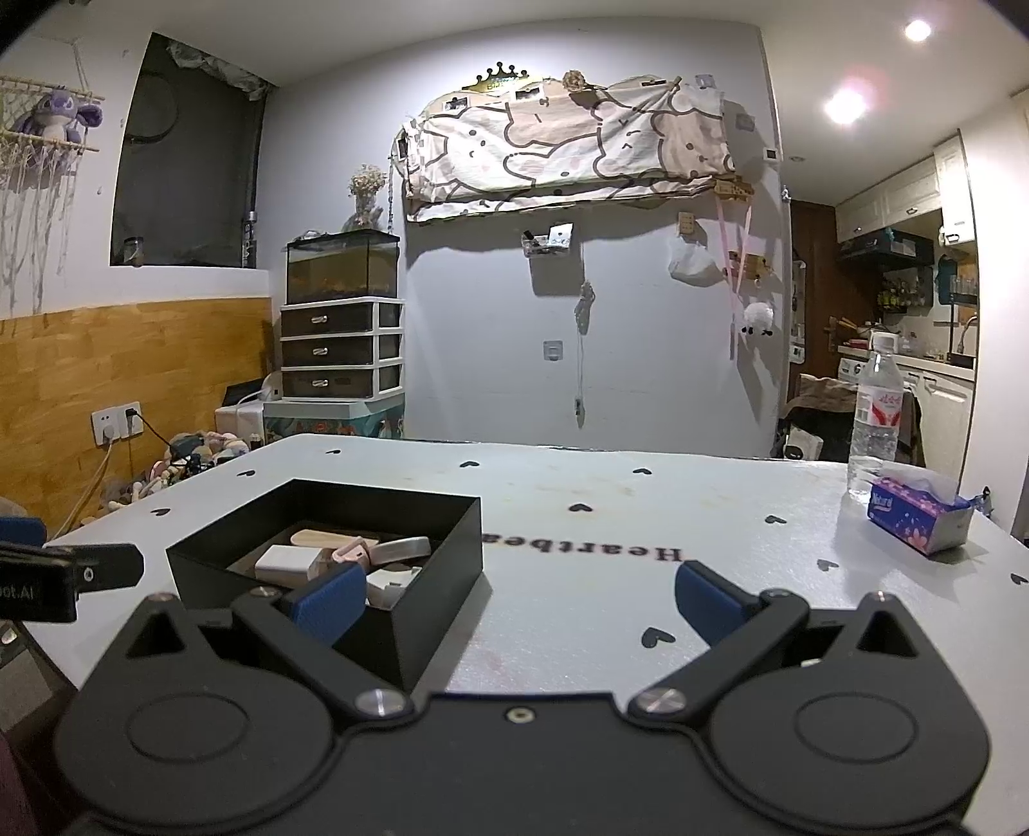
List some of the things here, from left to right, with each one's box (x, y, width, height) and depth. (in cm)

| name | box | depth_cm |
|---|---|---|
| black open box | [168, 480, 314, 212] | 25.6 |
| white power adapter | [254, 544, 78, 44] | 34.0 |
| white drawer unit | [280, 296, 125, 105] | 124.7 |
| cartoon print cloth | [397, 76, 337, 146] | 116.9 |
| gold crown decoration | [462, 62, 68, 31] | 116.1 |
| white plastic bag | [668, 237, 56, 49] | 119.0 |
| white drawer unit | [836, 189, 49, 53] | 225.9 |
| black range hood | [838, 228, 97, 44] | 211.0 |
| clear plastic bottle | [848, 332, 56, 172] | 51.0 |
| purple tissue pack | [868, 477, 106, 79] | 36.2 |

